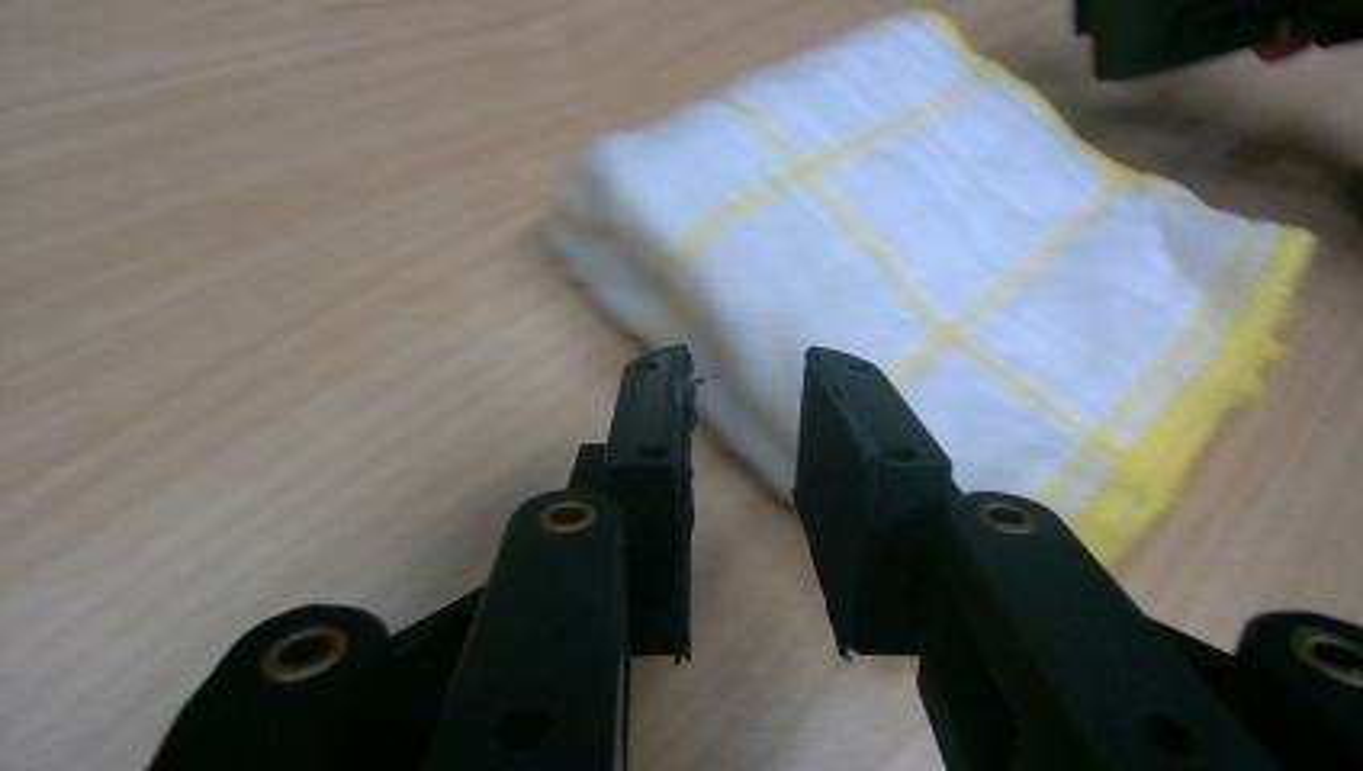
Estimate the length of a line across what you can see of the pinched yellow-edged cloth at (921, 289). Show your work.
Actual size ≈ 13.2 cm
Opposite edges: (651, 129), (1196, 452)
Size in pixels = sqrt((1196 - 651)^2 + (452 - 129)^2) = 634 px
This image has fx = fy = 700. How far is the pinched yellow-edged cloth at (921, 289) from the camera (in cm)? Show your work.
Distance = focal length * actual size / size in pixels = 700 * 13.2 / 634 = 14.6 cm
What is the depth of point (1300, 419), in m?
0.17
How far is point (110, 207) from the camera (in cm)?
15.1
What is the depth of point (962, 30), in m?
0.26
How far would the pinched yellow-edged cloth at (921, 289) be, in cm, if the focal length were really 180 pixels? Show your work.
Distance = focal length * actual size / size in pixels = 180 * 13.2 / 634 = 3.7 cm
